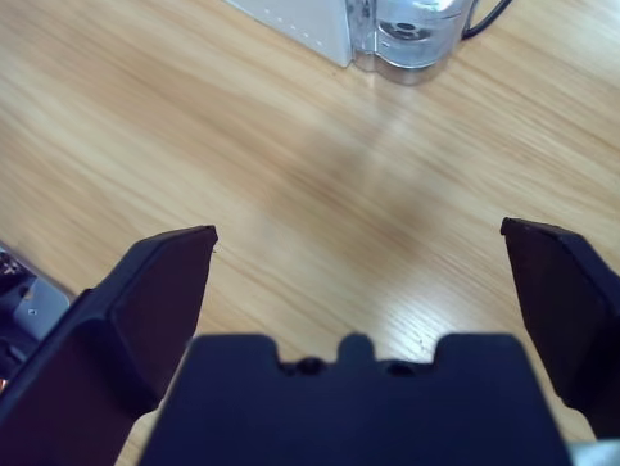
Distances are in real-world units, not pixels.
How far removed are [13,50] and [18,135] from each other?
0.078 m

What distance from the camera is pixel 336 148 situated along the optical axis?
0.303 meters

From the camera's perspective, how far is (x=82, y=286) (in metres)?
0.328

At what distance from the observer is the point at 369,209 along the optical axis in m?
0.294

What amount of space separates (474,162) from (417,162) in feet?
0.142

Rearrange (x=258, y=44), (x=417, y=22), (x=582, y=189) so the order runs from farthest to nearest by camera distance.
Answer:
(x=258, y=44) → (x=582, y=189) → (x=417, y=22)

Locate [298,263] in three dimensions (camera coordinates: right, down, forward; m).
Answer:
(-0.009, 0.024, 0.299)

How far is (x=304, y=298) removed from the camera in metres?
0.296

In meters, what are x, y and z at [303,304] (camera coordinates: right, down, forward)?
(-0.005, 0.056, 0.295)

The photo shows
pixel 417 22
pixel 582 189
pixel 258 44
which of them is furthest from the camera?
pixel 258 44

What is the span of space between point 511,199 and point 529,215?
0.058ft

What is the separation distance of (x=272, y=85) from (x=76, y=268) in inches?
8.55

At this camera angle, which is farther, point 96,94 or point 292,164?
point 96,94

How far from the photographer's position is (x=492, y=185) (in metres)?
0.279

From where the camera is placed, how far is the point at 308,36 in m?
0.296

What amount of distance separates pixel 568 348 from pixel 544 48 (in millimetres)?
290

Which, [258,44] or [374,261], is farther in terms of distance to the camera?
[258,44]

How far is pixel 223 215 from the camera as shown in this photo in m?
0.314

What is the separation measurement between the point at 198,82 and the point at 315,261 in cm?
17.5

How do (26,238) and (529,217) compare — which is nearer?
(529,217)

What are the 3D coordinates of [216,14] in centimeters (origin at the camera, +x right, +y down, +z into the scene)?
(-7.6, -17.9, 33.3)

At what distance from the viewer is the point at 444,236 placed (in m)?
0.281

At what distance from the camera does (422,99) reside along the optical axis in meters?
0.295
